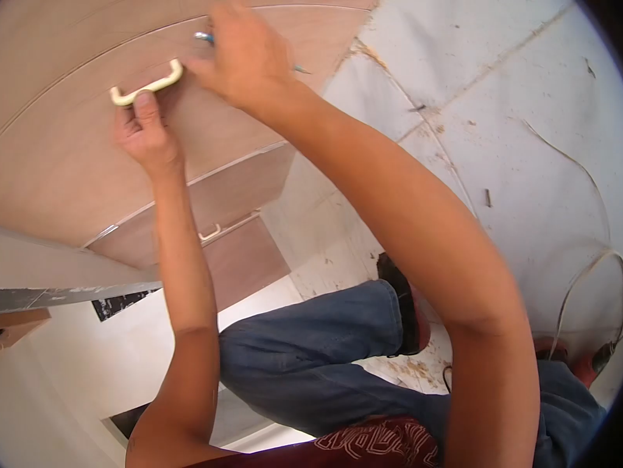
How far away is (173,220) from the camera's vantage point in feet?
0.899

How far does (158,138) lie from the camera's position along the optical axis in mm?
202

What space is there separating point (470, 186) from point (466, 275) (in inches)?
9.42

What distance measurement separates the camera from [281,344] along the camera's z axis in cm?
35.6

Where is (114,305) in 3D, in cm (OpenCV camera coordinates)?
(-137.9, 52.1, 122.0)

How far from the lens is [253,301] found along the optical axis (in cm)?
141.9

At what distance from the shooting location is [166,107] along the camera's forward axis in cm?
23.2

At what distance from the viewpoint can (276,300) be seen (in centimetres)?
148.4

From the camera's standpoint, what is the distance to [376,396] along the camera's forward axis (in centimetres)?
34.9

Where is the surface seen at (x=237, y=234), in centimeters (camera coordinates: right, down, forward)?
(-43.3, 0.1, 135.6)

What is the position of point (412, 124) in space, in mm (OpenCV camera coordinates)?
(167, -174, 334)

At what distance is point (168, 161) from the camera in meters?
0.228

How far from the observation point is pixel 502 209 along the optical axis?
0.879ft
